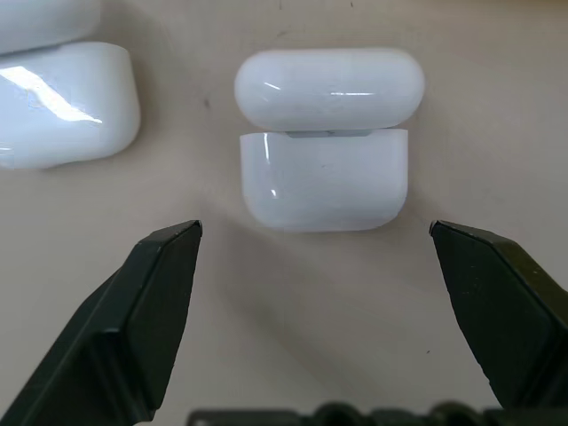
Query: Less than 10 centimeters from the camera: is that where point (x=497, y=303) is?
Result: Yes
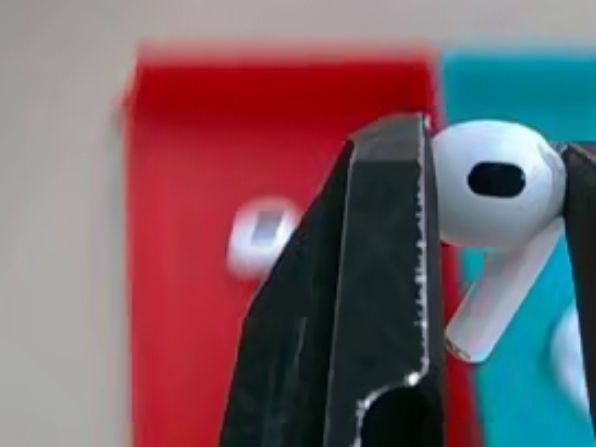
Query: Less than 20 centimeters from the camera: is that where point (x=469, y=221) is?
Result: Yes
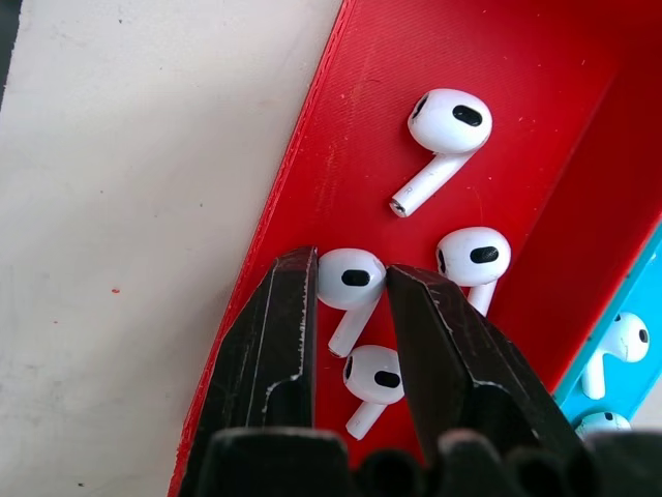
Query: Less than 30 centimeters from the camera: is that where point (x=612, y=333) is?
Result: Yes
